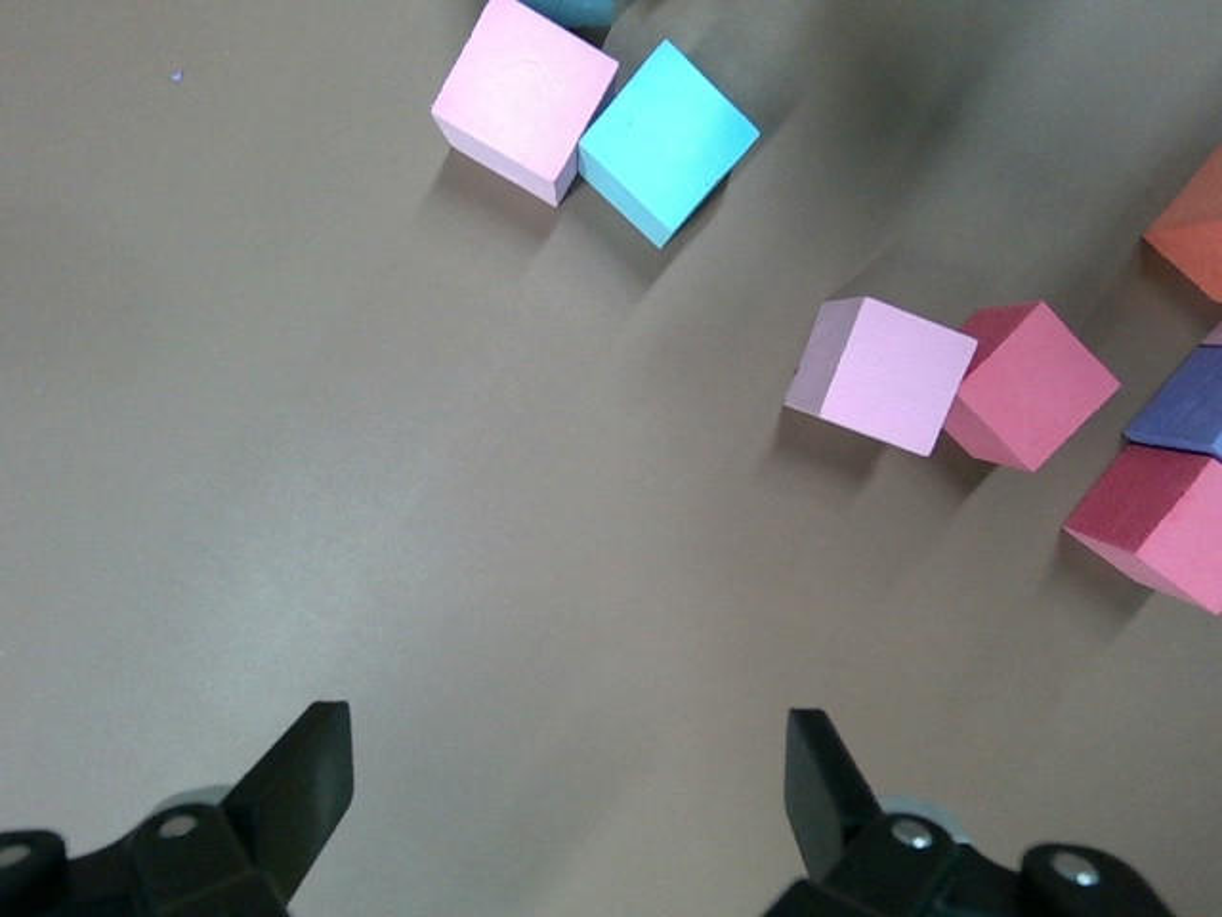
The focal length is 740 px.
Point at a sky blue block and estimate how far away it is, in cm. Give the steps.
Pixel: (673, 134)
Opposite edges: (615, 100), (712, 189)
Size in the image = √((712 − 615)² + (189 − 100)²) = 132 px
Real size ≈ 5.8 cm
Distance from the camera = focal length × real size / size in the image = 740 × 5.8 / 132 = 32.5 cm
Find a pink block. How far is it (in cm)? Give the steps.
Pixel: (524, 90)
Opposite edges: (459, 60), (584, 131)
Size in the image = √((584 − 459)² + (131 − 60)²) = 144 px
Real size ≈ 6.2 cm
Distance from the camera = focal length × real size / size in the image = 740 × 6.2 / 144 = 31.9 cm
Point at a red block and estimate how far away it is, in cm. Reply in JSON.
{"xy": [1152, 514], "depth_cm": 37.5}
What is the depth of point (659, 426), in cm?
41.2
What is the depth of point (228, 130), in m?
0.381
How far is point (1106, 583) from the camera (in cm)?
43.3
